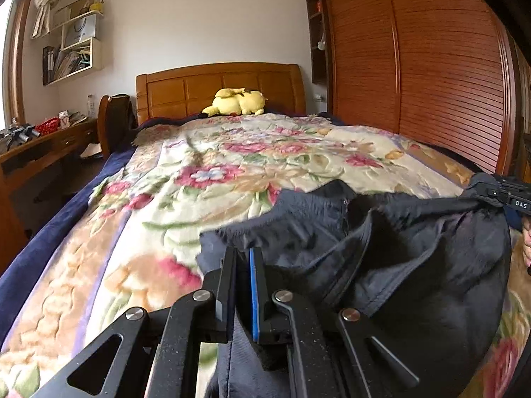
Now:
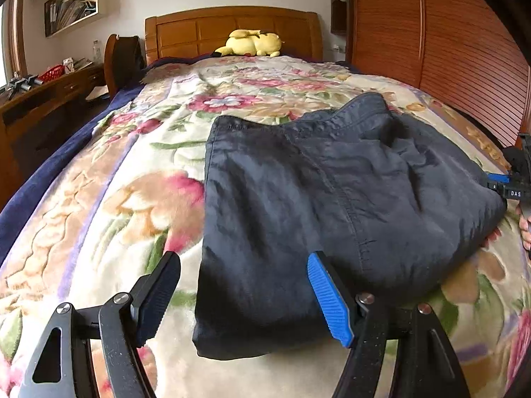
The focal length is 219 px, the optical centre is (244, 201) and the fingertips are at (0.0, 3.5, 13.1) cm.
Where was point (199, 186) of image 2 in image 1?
[186, 271]
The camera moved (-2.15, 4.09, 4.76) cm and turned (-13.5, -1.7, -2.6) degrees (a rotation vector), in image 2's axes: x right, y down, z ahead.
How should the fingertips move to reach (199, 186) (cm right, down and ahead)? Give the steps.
Match in image 1: (186, 271)
Lens distortion: too large to triangulate
Depth by eye ≈ 25.4 cm
Right of the camera = (x − centre x) × depth ÷ focal length = (199 − 244) × 25.4 ÷ 219 = -5.2 cm
Down from the camera = (y − centre y) × depth ÷ focal length = (186 − 201) × 25.4 ÷ 219 = -1.7 cm
Offset = (right, down, depth) − fingertips = (-5.2, -1.7, 25.4) − (0.0, 3.5, 13.1) = (-5.2, -5.2, 12.3) cm
Between the fingers? no
